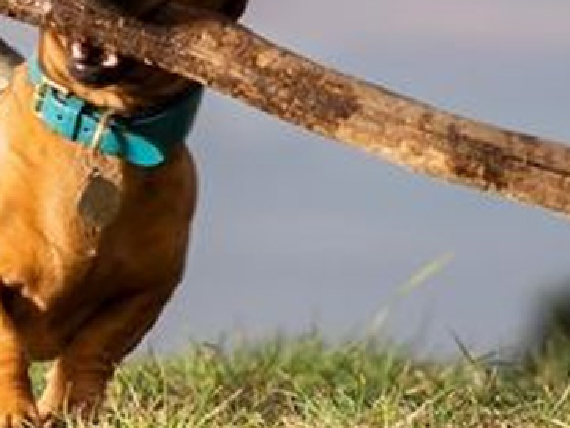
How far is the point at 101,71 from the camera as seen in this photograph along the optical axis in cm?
584

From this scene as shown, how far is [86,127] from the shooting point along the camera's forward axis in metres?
5.96

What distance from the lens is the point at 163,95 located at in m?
5.97

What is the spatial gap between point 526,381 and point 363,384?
1135 millimetres

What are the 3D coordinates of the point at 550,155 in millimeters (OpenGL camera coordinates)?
(555, 123, -5605)

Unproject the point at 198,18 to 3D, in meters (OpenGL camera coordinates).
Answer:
(-0.19, 0.42, -5.73)

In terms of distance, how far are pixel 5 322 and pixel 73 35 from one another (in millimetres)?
738

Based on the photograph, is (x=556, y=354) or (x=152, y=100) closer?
(x=152, y=100)

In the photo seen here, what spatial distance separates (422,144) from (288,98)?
310mm

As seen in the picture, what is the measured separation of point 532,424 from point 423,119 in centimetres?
88

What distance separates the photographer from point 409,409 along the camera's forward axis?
6.17 metres

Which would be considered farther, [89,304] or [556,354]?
[556,354]

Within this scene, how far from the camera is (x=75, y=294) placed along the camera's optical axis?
242 inches

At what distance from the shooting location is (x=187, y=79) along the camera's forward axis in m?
5.94

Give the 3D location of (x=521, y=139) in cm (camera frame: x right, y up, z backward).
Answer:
(50, 16, -561)

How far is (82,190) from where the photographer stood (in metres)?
5.98

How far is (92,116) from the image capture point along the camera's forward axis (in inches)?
234

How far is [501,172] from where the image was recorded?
5606 mm

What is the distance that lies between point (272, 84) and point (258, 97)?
42mm

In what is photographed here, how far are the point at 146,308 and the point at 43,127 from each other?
0.52 m

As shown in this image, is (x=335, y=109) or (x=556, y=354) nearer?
(x=335, y=109)
